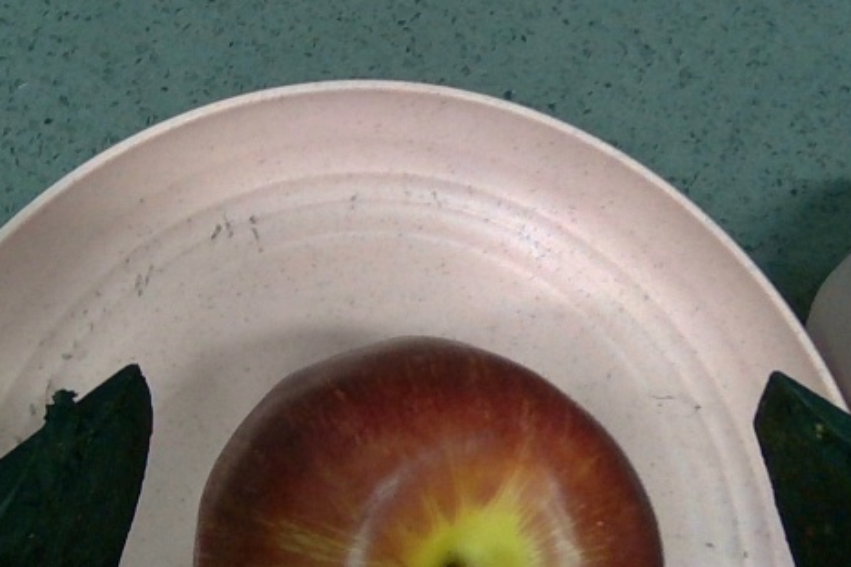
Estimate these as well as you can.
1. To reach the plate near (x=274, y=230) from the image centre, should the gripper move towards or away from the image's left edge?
Towards
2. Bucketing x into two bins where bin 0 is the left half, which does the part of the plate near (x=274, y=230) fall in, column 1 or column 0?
Column 0
